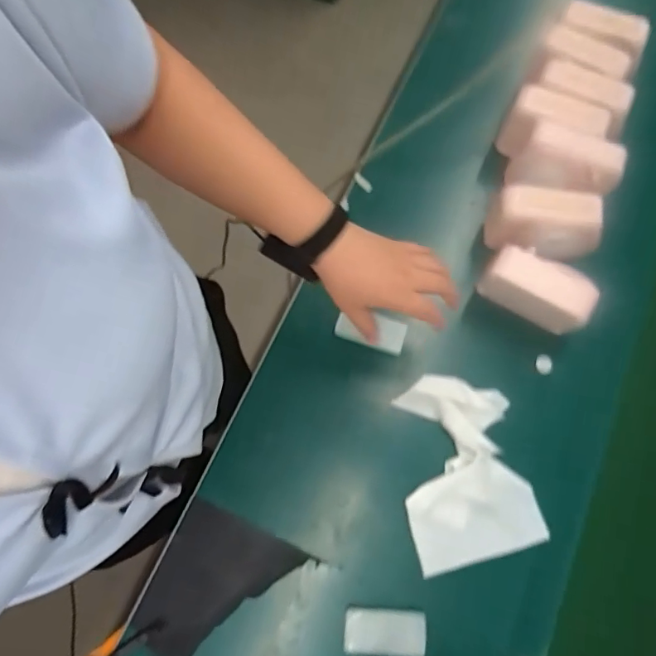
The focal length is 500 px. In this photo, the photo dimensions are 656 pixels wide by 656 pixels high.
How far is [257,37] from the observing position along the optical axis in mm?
1900

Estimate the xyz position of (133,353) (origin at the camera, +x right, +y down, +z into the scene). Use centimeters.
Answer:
(-10.5, 1.4, 27.2)

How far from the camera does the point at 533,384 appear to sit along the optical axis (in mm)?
674

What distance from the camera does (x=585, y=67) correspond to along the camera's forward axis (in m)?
0.687

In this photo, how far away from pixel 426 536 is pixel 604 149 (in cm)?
52.6

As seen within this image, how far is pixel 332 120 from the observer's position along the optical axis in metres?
2.045

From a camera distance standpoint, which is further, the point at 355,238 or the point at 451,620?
the point at 451,620

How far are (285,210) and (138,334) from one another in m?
0.233

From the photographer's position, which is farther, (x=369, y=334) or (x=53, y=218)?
(x=369, y=334)

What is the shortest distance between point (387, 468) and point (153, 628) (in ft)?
1.055

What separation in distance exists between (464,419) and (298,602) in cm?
28.9

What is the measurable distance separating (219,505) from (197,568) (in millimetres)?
73

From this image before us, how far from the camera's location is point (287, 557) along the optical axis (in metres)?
0.597

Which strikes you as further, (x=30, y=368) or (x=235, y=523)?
(x=235, y=523)

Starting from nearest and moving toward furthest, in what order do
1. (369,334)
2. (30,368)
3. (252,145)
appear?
(30,368), (252,145), (369,334)

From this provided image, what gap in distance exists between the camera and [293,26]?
6.084ft

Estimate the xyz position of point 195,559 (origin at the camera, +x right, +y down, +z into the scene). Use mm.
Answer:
(-156, 272, 593)

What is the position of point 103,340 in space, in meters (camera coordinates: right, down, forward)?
(-0.112, 0.006, 0.253)

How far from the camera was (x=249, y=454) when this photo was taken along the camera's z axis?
0.654m

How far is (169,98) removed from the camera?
0.412 meters

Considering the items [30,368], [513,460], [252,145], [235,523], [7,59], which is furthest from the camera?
[513,460]

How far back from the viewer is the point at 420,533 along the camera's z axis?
594 millimetres

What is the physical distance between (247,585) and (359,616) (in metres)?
0.133
